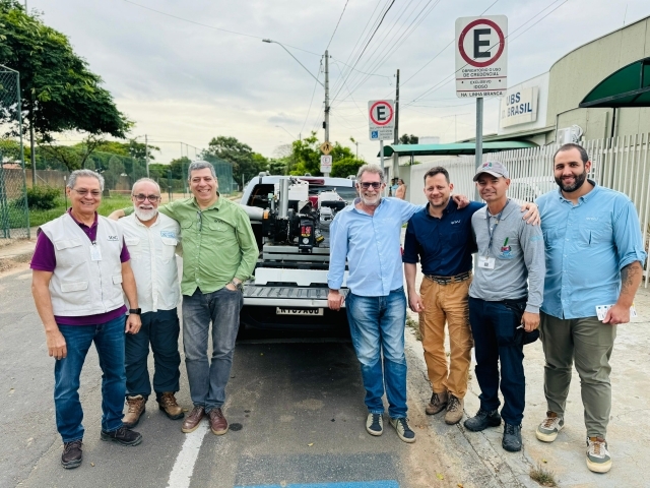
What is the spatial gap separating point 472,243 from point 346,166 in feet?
95.1

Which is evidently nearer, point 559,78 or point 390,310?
point 390,310

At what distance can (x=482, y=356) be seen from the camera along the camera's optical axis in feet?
10.9

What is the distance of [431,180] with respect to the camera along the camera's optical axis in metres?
3.40

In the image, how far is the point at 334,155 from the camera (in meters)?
35.2

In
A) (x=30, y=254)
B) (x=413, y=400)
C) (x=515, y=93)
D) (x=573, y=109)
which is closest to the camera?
(x=413, y=400)

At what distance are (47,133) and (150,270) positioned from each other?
64.0 feet

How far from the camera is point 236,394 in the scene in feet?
13.4

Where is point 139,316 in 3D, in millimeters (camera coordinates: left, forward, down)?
(1321, 3385, 518)

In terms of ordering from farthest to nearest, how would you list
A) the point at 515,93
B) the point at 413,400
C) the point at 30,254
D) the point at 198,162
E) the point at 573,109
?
the point at 515,93
the point at 573,109
the point at 30,254
the point at 413,400
the point at 198,162

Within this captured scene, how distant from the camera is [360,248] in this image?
3422mm

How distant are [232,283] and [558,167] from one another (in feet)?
7.59

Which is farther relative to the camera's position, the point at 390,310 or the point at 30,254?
the point at 30,254

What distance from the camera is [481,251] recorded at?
3223 mm

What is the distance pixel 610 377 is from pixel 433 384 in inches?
64.6

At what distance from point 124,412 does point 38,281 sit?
1.43 m

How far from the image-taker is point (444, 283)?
11.4 feet

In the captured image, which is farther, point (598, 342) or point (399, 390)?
point (399, 390)

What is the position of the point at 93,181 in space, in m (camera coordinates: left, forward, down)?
(1.48, 3.04, -0.40)

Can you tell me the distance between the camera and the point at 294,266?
4520 millimetres

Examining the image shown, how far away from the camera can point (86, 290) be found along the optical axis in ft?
9.70

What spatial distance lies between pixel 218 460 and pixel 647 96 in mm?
8608

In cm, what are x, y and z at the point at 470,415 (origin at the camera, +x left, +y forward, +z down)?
(-111, 362, 130)
